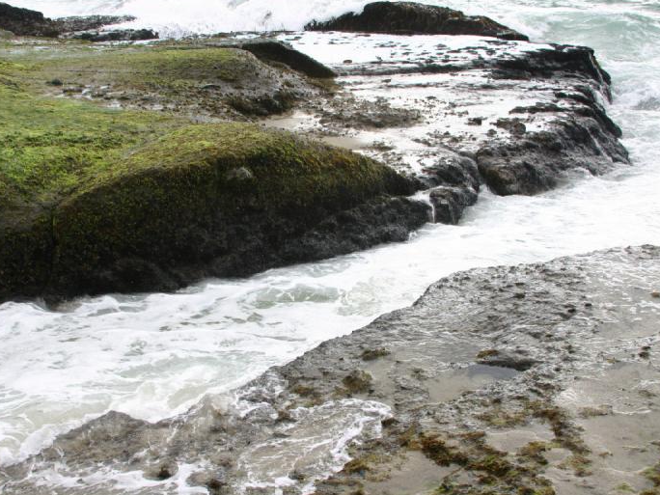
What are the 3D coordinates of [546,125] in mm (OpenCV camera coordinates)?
(4048, -2273, 12262)

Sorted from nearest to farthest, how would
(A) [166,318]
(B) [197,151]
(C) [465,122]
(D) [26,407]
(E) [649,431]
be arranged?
(E) [649,431]
(D) [26,407]
(A) [166,318]
(B) [197,151]
(C) [465,122]

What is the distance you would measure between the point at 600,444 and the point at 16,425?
394 centimetres

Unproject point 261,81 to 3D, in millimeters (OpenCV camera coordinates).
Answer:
(-1348, -3241, 12667)

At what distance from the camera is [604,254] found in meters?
7.20

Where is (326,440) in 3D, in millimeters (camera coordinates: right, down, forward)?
(-22, 1256, 4224)

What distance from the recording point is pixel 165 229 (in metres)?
7.23

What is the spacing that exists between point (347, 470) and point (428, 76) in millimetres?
13146

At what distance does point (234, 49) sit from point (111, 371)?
9.96 m

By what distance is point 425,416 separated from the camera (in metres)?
4.42

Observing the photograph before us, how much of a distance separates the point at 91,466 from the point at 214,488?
92 centimetres

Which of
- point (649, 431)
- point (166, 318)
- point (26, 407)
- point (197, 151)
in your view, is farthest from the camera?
point (197, 151)

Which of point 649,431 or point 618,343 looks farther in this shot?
point 618,343

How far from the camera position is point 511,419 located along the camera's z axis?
4243mm

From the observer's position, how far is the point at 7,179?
722 cm

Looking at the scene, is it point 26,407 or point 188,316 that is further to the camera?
point 188,316

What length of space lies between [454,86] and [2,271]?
10.9 meters

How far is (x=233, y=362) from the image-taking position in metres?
5.56

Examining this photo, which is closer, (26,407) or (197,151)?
(26,407)

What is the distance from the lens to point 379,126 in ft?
37.2

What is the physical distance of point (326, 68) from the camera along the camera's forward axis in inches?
596

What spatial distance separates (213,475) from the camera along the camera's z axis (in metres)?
3.97

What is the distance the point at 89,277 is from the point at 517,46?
15.2 metres
